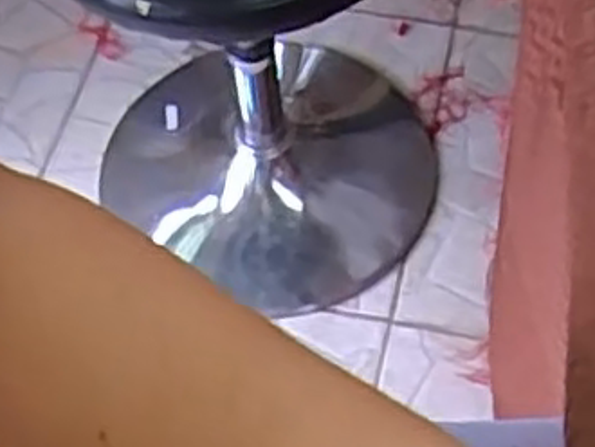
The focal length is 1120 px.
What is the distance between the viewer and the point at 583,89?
507 millimetres

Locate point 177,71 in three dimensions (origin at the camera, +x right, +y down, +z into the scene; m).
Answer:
(-0.144, -0.185, 1.374)

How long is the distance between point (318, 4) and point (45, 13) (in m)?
0.692

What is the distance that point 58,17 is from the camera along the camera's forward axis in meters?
1.435

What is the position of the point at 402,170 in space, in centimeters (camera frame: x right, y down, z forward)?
(13.5, -6.8, 142.1)

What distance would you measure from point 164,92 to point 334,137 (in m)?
0.219

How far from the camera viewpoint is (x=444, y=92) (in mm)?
1332

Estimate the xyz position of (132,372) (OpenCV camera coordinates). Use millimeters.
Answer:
(-45, 41, 320)

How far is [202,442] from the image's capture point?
30.1cm

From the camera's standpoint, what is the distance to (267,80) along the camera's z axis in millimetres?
1243

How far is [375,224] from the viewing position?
136.7 centimetres

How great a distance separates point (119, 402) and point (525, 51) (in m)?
0.545

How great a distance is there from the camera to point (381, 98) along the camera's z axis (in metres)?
1.402

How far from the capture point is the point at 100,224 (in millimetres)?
357

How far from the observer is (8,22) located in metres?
1.471
